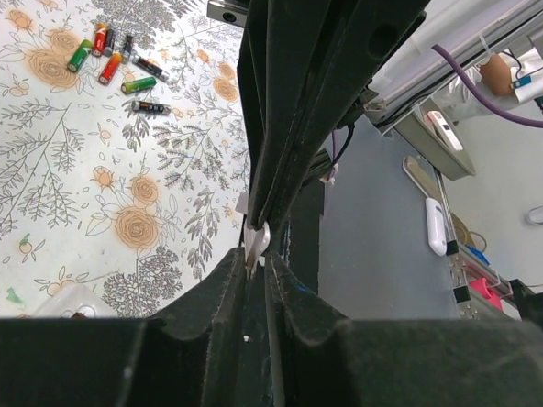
Prompt: Please compute the straight-line distance between the back cover at (257, 239) and the batteries at (110, 68). Answer in inches. Answer in JSON.
Response: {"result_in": 12.6}

Prompt: Please compute the straight-line distance between point (126, 35) and point (300, 140). Answer in inches. Answer in JSON.
Response: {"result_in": 15.1}

Prompt: Please compute the straight-line distance between point (66, 209) and point (65, 292). Answer in inches. Answer in JSON.
Response: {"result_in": 3.0}

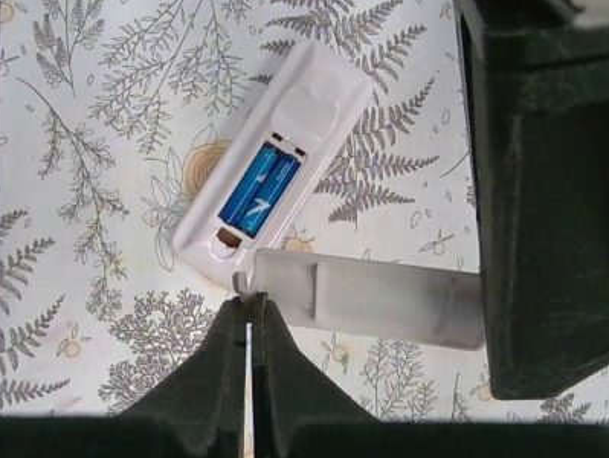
Prompt: Please compute the straight-line distance between the remote at (273, 161) and the cover at (373, 293). Answer in inches. Answer in JSON.
Response: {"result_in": 6.5}

Prompt: Please compute the straight-line distance between point (156, 243) and point (367, 238). Answer in inches. Answer in JSON.
Response: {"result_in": 4.4}

Prompt: Please compute the straight-line distance between point (16, 64) and point (560, 41). Answer in inches. Answer in JSON.
Response: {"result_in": 11.3}

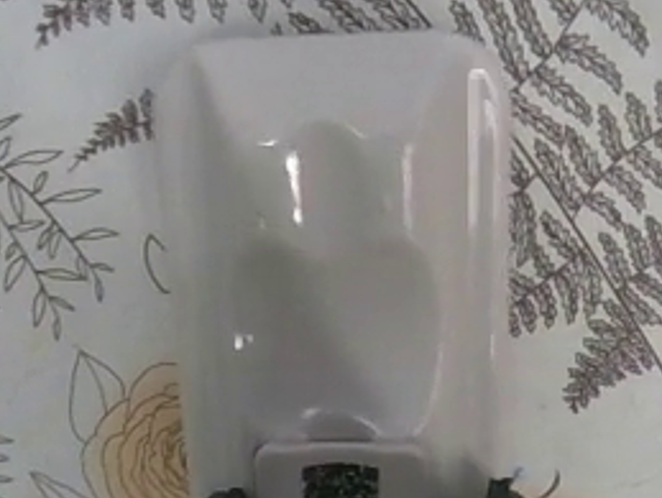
Prompt: Please compute the straight-line distance between point (164, 187) and point (440, 292). Answer in inches. Answer in JSON.
Response: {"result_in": 1.7}

Prompt: Please compute the straight-line distance between point (121, 292) and the remote control at (333, 351). Answer in inches. Answer in JSON.
Response: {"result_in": 1.7}

Prompt: Please compute the straight-line distance between point (584, 172) and point (566, 90). Answer in inches. Answer in JSON.
Response: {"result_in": 0.5}

